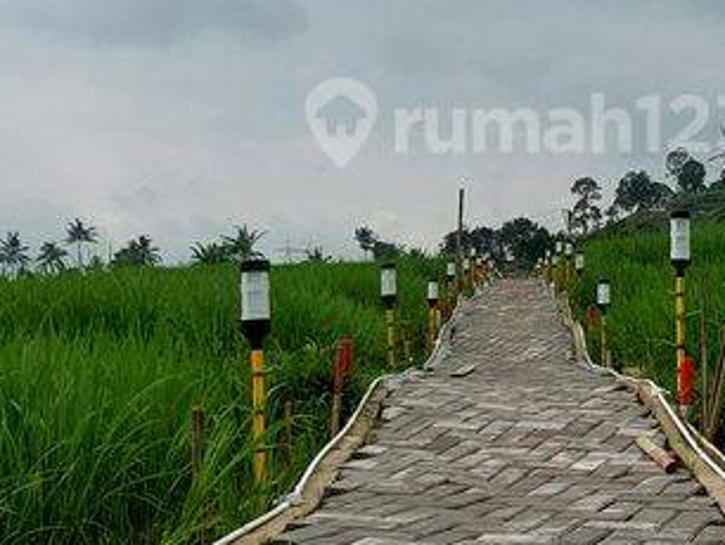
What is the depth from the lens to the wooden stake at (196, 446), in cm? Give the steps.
Opposite edges: (197, 406), (196, 475)
Real span across the view ≈ 32.2 cm
Span in pixels = √((197 - 196)² + (475 - 406)²) = 69 px
Focal length ≈ 1200 px
Depth = focal length · real span / span in pixels = 1200 · 32.2 / 69 = 560.0 cm
